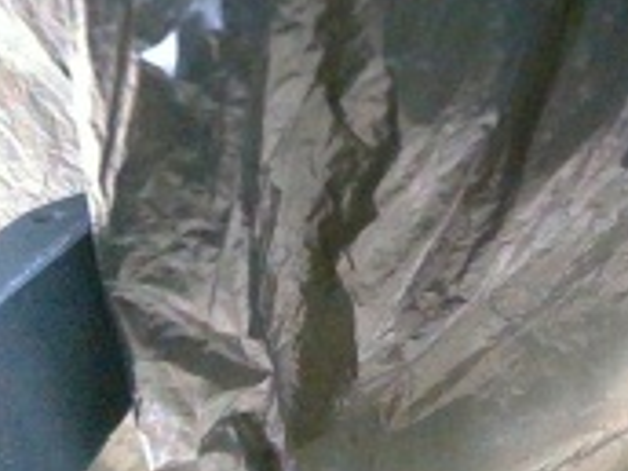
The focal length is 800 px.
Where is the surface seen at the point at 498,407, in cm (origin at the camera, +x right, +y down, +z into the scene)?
(2.0, 1.9, 8.7)

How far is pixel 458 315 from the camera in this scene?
0.079 meters

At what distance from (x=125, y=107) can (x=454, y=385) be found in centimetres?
4.4

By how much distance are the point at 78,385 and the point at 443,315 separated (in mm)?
38

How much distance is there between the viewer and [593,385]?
0.285 ft

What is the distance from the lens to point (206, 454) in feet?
0.291

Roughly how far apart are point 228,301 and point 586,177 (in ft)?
0.116

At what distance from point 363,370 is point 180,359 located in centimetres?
1.8

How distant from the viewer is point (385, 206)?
0.070 metres

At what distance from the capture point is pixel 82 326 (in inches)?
3.40

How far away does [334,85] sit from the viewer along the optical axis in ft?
0.207

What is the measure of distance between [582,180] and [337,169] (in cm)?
2.3

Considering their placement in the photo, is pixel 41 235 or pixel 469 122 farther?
pixel 41 235

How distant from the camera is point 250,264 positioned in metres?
0.075

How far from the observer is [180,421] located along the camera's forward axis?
0.286 feet

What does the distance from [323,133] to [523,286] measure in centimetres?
2.7

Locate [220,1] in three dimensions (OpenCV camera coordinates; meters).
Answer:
(-0.007, -0.017, 0.059)

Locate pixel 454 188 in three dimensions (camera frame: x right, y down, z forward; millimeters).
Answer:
(12, -4, 69)

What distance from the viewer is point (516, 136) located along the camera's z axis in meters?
0.066
